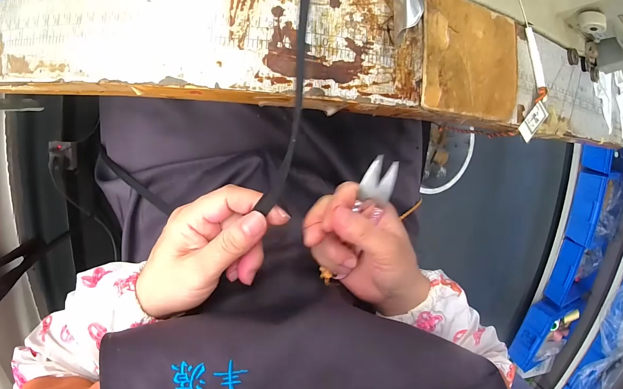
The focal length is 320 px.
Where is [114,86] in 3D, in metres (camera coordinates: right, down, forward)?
(-0.133, -0.071, 0.180)

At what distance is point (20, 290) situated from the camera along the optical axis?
0.291 metres

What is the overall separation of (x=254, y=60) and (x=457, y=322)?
0.945 feet

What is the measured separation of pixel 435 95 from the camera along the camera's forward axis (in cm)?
23.6

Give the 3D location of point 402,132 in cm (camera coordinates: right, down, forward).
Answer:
(12.5, -8.0, 42.0)

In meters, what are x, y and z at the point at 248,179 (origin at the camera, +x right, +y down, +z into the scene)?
(-0.070, -0.017, 0.352)

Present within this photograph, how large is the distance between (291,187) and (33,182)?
3.116 feet

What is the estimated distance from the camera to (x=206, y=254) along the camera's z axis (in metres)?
0.185

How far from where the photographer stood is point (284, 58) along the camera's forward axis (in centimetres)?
20.4

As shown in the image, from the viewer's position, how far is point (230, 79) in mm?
198

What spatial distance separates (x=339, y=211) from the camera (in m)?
0.210

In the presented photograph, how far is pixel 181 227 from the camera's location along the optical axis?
7.50 inches

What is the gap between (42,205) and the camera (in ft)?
2.618

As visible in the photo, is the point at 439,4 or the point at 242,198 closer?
the point at 242,198

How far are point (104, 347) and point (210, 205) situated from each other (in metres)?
0.110

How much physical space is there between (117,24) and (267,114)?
25.0 cm

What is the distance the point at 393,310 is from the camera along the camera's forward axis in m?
0.261

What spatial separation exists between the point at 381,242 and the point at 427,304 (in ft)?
0.294

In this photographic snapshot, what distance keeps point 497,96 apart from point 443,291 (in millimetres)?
181
